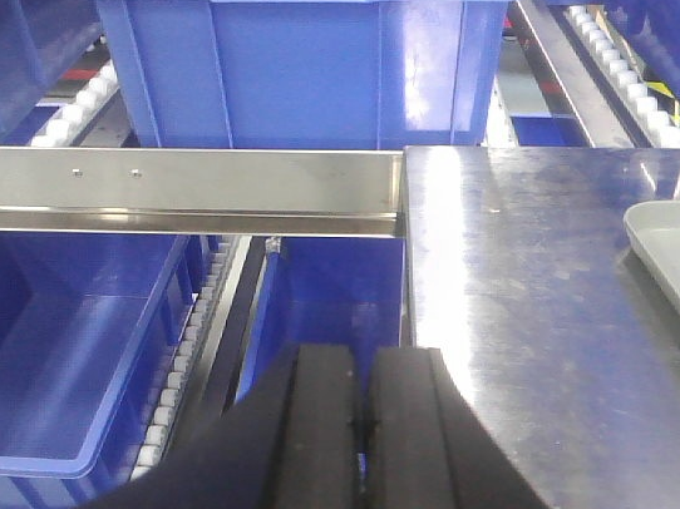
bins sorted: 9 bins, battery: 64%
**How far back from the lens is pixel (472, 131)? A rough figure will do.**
550 mm from the camera.

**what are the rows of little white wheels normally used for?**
they let bins or boxes roll along easily.

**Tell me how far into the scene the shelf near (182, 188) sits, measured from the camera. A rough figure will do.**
587 mm.

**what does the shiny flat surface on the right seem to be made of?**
metal, probably stainless steel

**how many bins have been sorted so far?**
9 bins

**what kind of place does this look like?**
an industrial sorting or packing station

